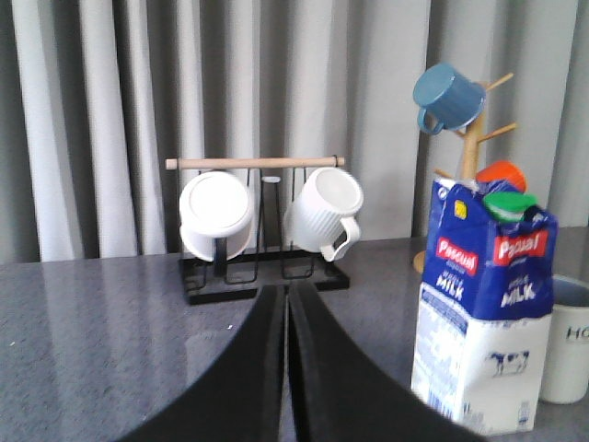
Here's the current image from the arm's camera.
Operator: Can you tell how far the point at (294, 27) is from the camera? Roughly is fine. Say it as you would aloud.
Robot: Seven hundred fourteen millimetres
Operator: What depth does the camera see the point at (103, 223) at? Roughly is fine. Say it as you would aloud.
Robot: Seven hundred thirteen millimetres
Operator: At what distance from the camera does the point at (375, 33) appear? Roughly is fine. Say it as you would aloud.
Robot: Seven hundred forty-seven millimetres
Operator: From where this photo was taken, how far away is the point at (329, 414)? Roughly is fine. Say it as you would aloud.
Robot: Sixty-three millimetres
